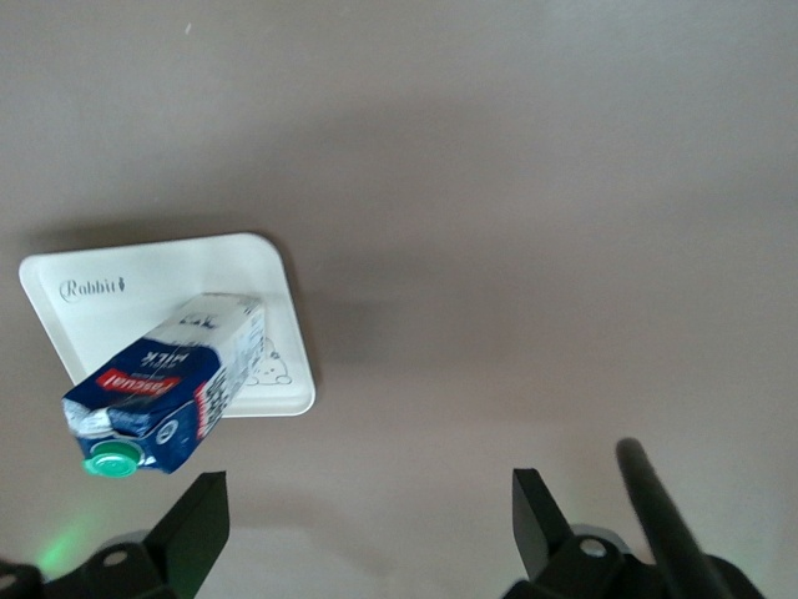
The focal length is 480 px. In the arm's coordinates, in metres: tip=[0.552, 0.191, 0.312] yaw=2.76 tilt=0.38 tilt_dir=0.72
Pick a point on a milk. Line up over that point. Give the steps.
Milk: at (168, 381)
Spot straight below the gripper: (446, 218)
Gap right in the picture ≈ -0.191 m
Gap up in the picture ≈ -0.085 m
Picture right, in the arm's axes = (cos(yaw), sin(yaw)) = (cos(2.76), sin(2.76)) = (-0.928, 0.372)
Picture up, in the arm's axes = (-sin(yaw), cos(yaw)) = (-0.372, -0.928)
Move = gap right × picture right + gap up × picture up = -0.191 × (-0.928, 0.372) + (-0.085) × (-0.372, -0.928) = (0.209, 0.008) m
Goal = tip + move = (0.552, 0.191) + (0.209, 0.008) = (0.761, 0.199) m
Length of the move = √(0.209² + 0.008²) = 0.209 m
Already lined up (within 0.02 m)? 0.209 ≥ 0.02, so no
